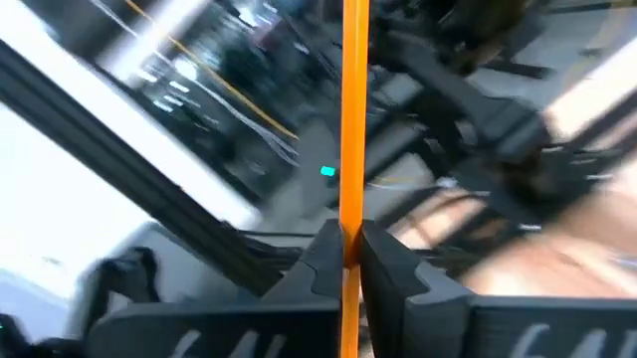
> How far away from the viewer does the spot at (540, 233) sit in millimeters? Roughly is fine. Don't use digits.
Four hundred thirty-six millimetres.
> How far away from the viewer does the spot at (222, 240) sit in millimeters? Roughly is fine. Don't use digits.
Three hundred eighty-four millimetres.
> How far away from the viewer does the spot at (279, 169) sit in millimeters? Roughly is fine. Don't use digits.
Three thousand four hundred forty-nine millimetres.
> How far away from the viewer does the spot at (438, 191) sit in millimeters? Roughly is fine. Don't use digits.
Six hundred thirty-three millimetres.
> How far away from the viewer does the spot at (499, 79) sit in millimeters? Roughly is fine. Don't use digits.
Two thousand three hundred forty millimetres.
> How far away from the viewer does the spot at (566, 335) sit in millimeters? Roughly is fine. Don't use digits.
Thirty-seven millimetres.
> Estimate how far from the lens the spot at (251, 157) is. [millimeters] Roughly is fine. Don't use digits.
Three thousand three hundred seventy-two millimetres.
